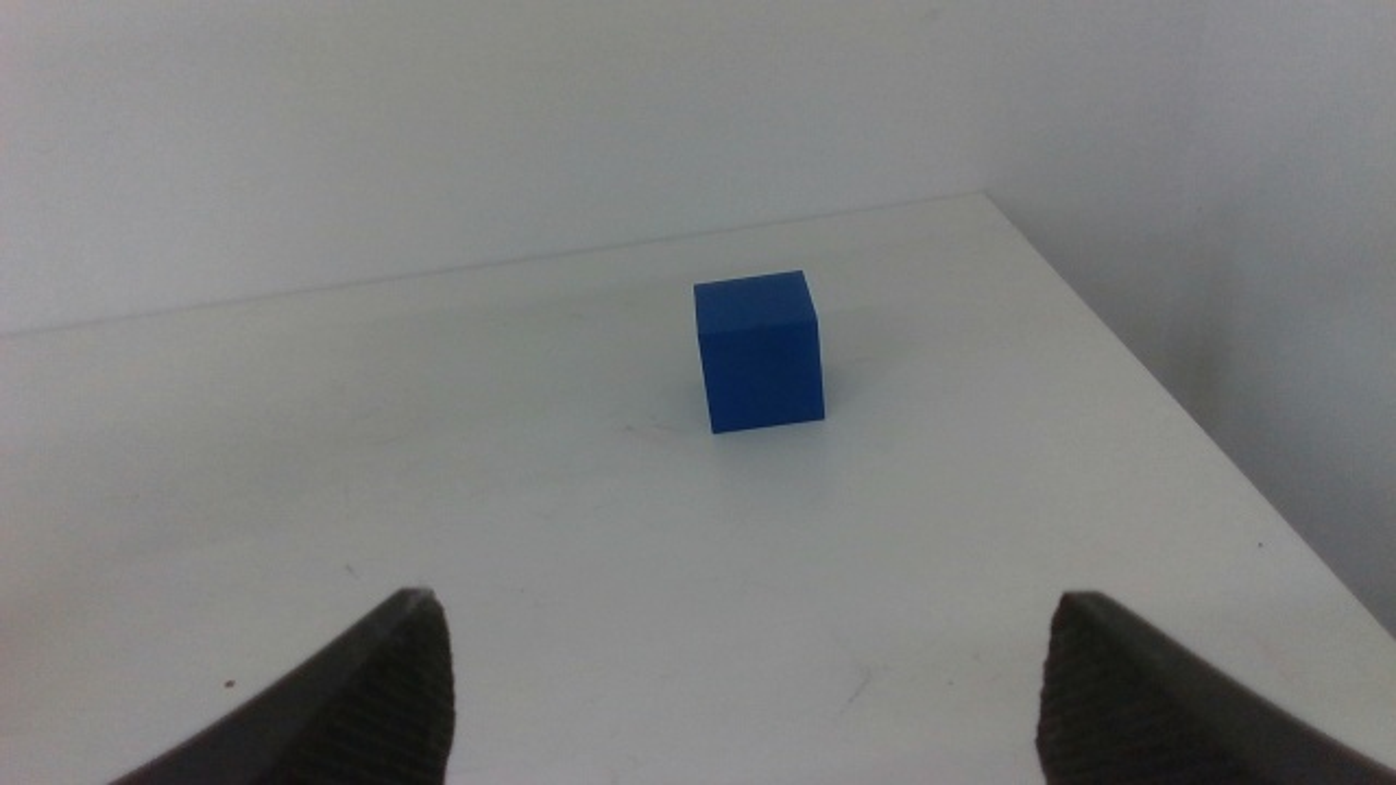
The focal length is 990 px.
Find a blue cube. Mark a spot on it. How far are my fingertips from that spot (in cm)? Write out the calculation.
Where the fingertips would meet: at (753, 653), depth ≈ 11.9 cm
Blue cube: at (757, 323), depth ≈ 41.0 cm
Forward = object depth − fingertip depth = 41.0 − 11.9 = 29.1 cm
Right of the fingertips ≈ 1.8 cm
Down from the fingertips ≈ -5.9 cm
Total distance = √(forward² + right² + down²) = √(29.1² + 1.8² + (-5.9)²) = 29.7 cm
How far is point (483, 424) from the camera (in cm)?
47.0
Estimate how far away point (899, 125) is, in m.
0.611
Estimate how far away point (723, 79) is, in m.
0.590
